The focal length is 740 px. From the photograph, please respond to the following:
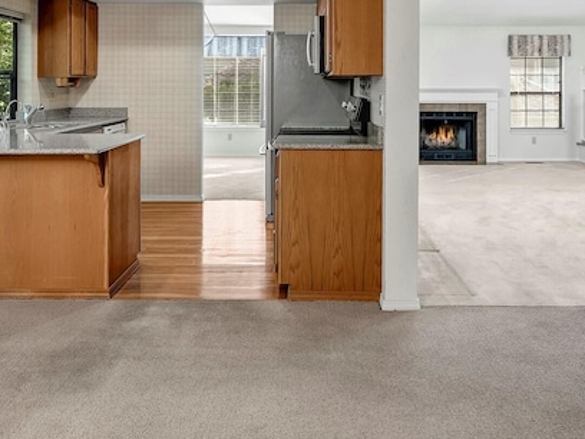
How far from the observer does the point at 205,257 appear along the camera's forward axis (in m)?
5.41

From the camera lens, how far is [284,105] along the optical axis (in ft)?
22.8

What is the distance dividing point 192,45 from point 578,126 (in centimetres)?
774

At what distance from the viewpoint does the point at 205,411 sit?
2.63m

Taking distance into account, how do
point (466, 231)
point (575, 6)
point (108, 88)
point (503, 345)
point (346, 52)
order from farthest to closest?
point (575, 6) → point (108, 88) → point (466, 231) → point (346, 52) → point (503, 345)

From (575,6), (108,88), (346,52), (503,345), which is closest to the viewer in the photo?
(503,345)

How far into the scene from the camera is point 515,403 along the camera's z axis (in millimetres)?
2735

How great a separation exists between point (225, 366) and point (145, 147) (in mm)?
5483

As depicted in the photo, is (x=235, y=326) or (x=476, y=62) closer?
(x=235, y=326)

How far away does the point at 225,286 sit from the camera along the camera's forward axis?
456 centimetres

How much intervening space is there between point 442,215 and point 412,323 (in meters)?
3.74

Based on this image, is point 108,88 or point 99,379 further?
point 108,88

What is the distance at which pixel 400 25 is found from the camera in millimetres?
3946

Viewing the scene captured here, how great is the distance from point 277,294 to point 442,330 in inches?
41.7

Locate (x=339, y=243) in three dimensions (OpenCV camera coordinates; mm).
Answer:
(264, 134, 4231)

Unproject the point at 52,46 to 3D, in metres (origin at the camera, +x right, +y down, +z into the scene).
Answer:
(-2.31, -1.66, 7.03)

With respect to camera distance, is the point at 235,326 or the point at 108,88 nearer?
the point at 235,326

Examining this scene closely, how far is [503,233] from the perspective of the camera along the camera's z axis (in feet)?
21.2

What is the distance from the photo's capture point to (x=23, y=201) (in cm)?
415

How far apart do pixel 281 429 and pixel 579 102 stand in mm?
11808

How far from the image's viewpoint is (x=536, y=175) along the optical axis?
10.9 meters

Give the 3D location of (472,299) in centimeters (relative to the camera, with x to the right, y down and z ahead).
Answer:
(103, 46, 430)

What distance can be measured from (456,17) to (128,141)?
866 centimetres
